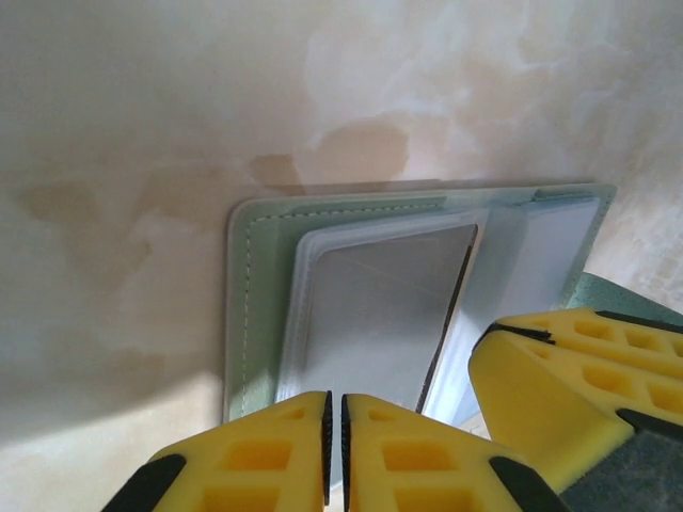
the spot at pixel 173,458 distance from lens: 6 cm
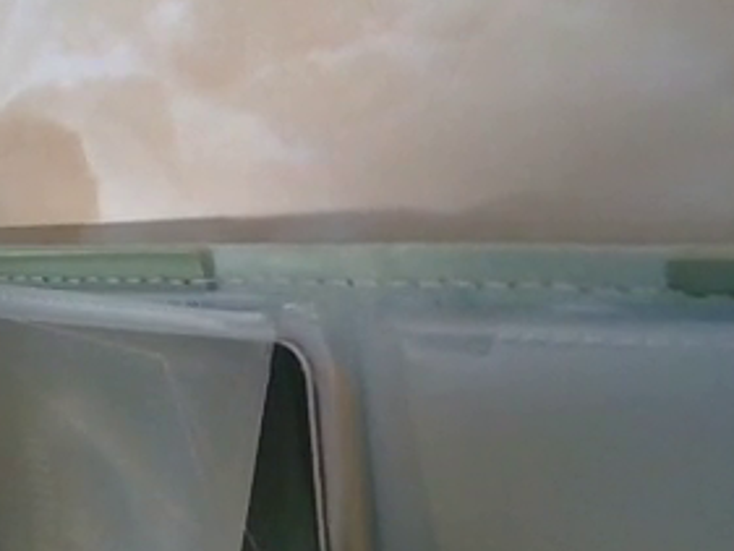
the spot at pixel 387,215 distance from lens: 9 cm
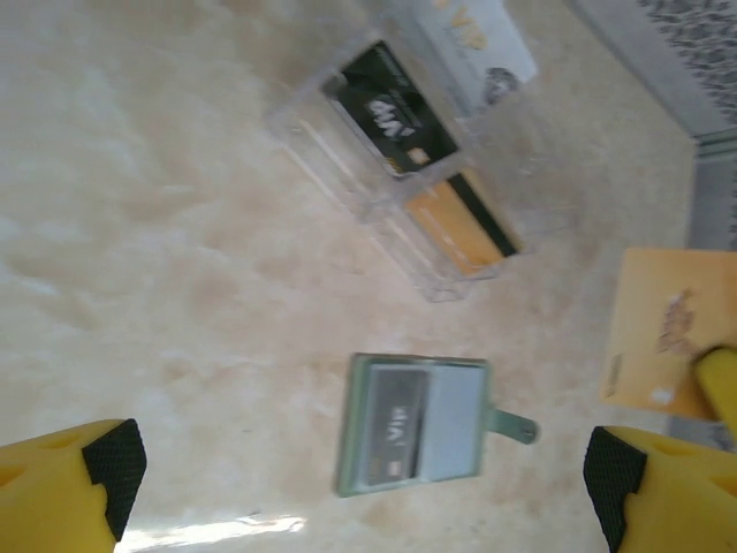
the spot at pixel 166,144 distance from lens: 26 cm
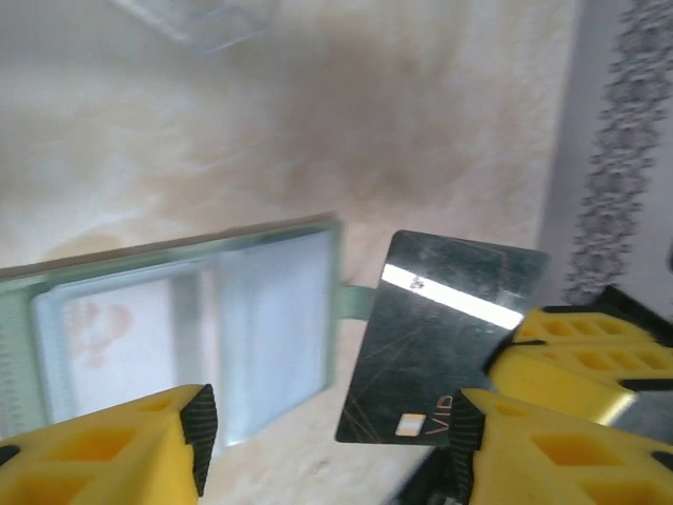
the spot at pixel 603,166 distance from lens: 57 cm
